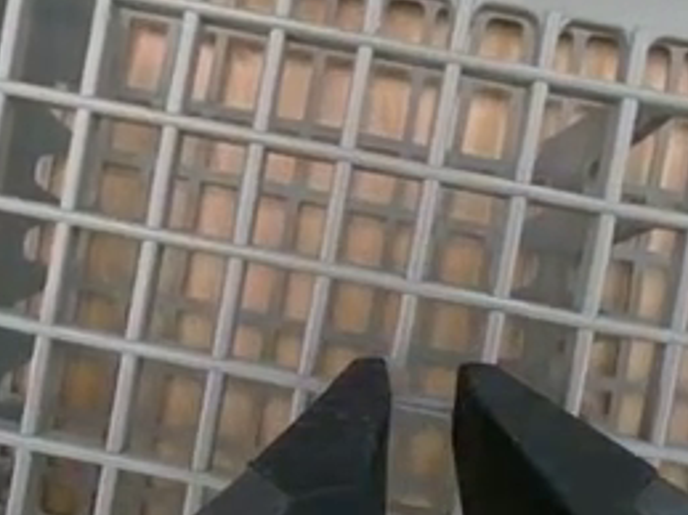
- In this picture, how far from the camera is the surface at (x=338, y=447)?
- around 7.9 cm
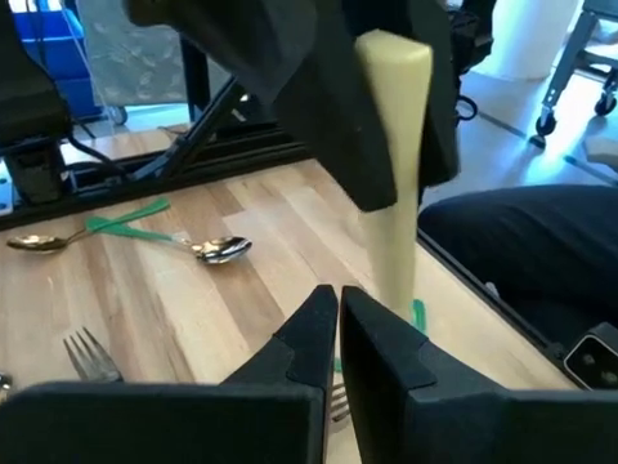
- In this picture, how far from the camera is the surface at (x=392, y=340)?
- around 7.4 cm
